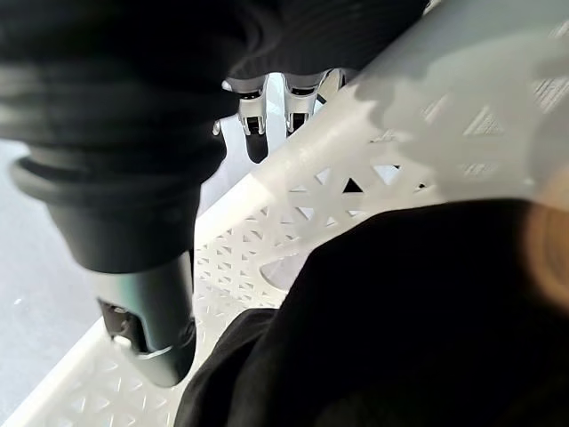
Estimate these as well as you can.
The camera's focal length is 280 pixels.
Subtracting the depth of the surface at x=415, y=66 from that of the surface at x=31, y=282 gives 24.9 cm.
Seen from the camera, the surface at x=435, y=145 lies at a depth of 7.6 cm.
Out of the surface at x=252, y=175 and the surface at x=178, y=329, the one further from the camera is the surface at x=252, y=175.
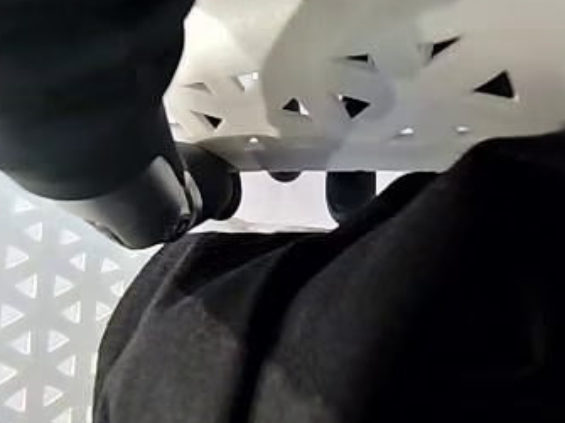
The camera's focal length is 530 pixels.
Seen from the camera, the surface at x=540, y=105 lies at a depth of 7.7 cm.
Out of the surface at x=51, y=144 and the surface at x=329, y=154, the one further from the camera is the surface at x=329, y=154.
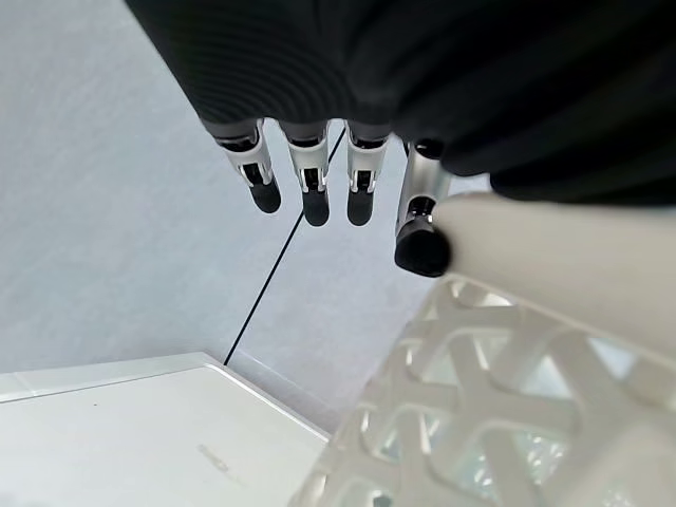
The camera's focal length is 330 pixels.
Seen from the camera, the surface at x=467, y=448 lies at a depth of 9.6 cm.
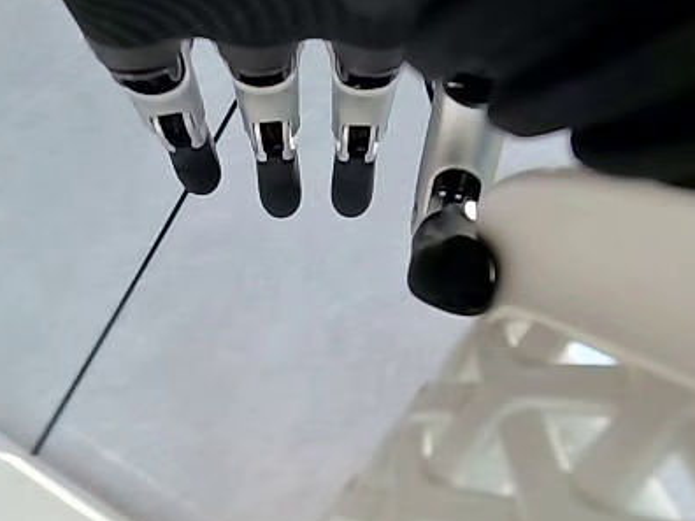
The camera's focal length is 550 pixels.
Seen from the camera, the surface at x=379, y=393 lies at a depth of 43.7 cm.
